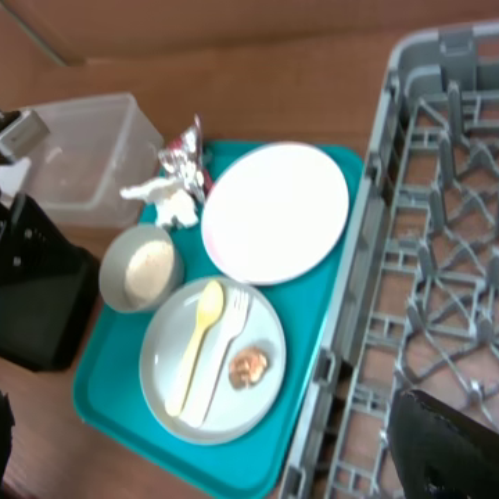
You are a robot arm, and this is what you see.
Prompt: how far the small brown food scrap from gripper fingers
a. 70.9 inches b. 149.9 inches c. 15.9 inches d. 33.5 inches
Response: c

